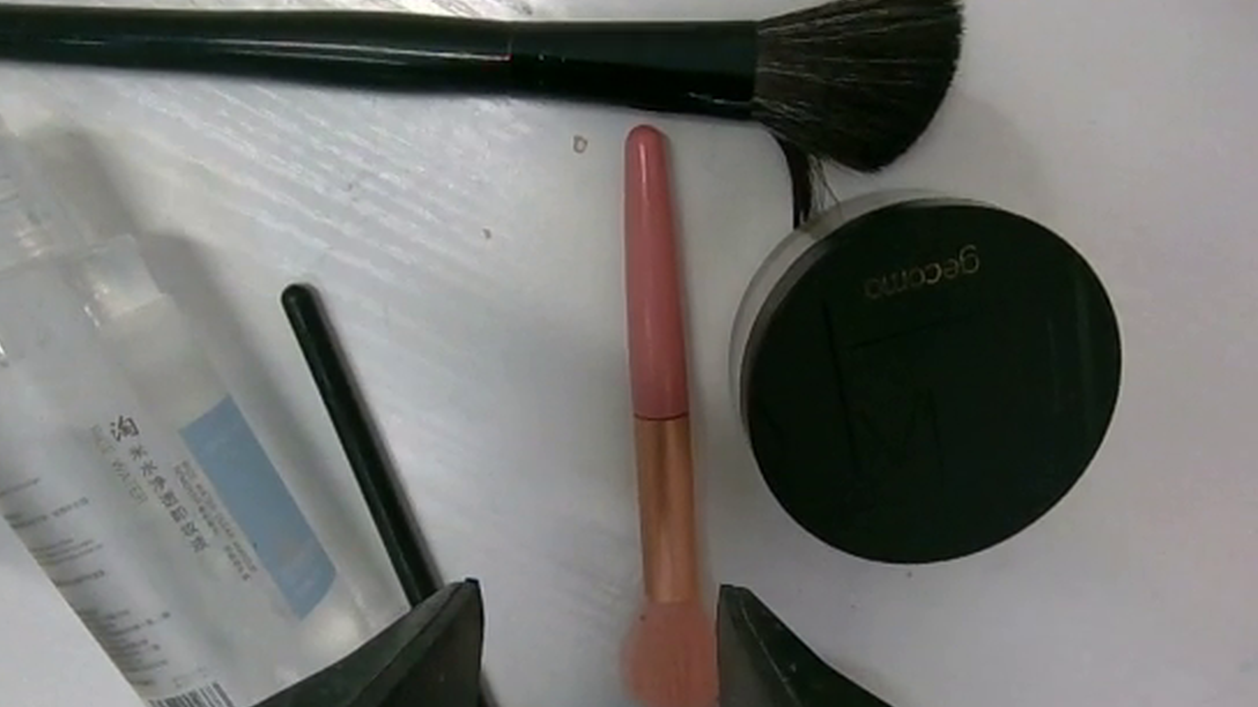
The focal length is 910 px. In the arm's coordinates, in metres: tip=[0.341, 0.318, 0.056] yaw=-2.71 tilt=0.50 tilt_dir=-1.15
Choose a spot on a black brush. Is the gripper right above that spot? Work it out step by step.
Black brush: at (403, 40)
Going straight down, the gripper lands at: (603, 511)
Error right in the picture ≈ -0.031 m
Error up in the picture ≈ 0.087 m
Picture right, in the arm's axes = (cos(yaw), sin(yaw)) = (cos(-2.71), sin(-2.71)) = (-0.908, -0.418)
Picture up, in the arm's axes = (-sin(yaw), cos(yaw)) = (0.418, -0.908)
Move = error right × picture right + error up × picture up = -0.031 × (-0.908, -0.418) + 0.087 × (0.418, -0.908) = (0.065, -0.066) m
Goal = tip + move = (0.341, 0.318) + (0.065, -0.066) = (0.406, 0.252) m
Distance to move = √(0.065² + (-0.066)²) = 0.093 m
Lined up (within 0.02 m)? 0.093 ≥ 0.02, so no
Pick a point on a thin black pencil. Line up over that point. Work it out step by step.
Thin black pencil: at (415, 567)
Going straight down, the gripper lands at: (603, 511)
Error right in the picture ≈ -0.039 m
Error up in the picture ≈ -0.010 m
Picture right, in the arm's axes = (cos(yaw), sin(yaw)) = (cos(-2.71), sin(-2.71)) = (-0.908, -0.418)
Picture up, in the arm's axes = (-sin(yaw), cos(yaw)) = (0.418, -0.908)
Move = error right × picture right + error up × picture up = -0.039 × (-0.908, -0.418) + (-0.010) × (0.418, -0.908) = (0.031, 0.025) m
Goal = tip + move = (0.341, 0.318) + (0.031, 0.025) = (0.372, 0.343) m
Distance to move = √(0.031² + 0.025²) = 0.040 m
Already lined up (within 0.02 m)? 0.040 ≥ 0.02, so no
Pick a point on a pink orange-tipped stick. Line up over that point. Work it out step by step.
Pink orange-tipped stick: at (662, 440)
Going straight down, the gripper lands at: (603, 511)
Error right in the picture ≈ 0.012 m
Error up in the picture ≈ 0.018 m
Picture right, in the arm's axes = (cos(yaw), sin(yaw)) = (cos(-2.71), sin(-2.71)) = (-0.908, -0.418)
Picture up, in the arm's axes = (-sin(yaw), cos(yaw)) = (0.418, -0.908)
Move = error right × picture right + error up × picture up = 0.012 × (-0.908, -0.418) + 0.018 × (0.418, -0.908) = (-0.003, -0.021) m
Goal = tip + move = (0.341, 0.318) + (-0.003, -0.021) = (0.338, 0.297) m
Distance to move = √((-0.003)² + (-0.021)²) = 0.021 m
Already lined up (within 0.02 m)? 0.021 ≥ 0.02, so no
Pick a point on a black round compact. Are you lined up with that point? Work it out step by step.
Black round compact: at (930, 377)
Going straight down, the gripper lands at: (603, 511)
Error right in the picture ≈ 0.055 m
Error up in the picture ≈ 0.035 m
Picture right, in the arm's axes = (cos(yaw), sin(yaw)) = (cos(-2.71), sin(-2.71)) = (-0.908, -0.418)
Picture up, in the arm's axes = (-sin(yaw), cos(yaw)) = (0.418, -0.908)
Move = error right × picture right + error up × picture up = 0.055 × (-0.908, -0.418) + 0.035 × (0.418, -0.908) = (-0.035, -0.055) m
Goal = tip + move = (0.341, 0.318) + (-0.035, -0.055) = (0.306, 0.263) m
Distance to move = √((-0.035)² + (-0.055)²) = 0.065 m
Lined up (within 0.02 m)? 0.065 ≥ 0.02, so no
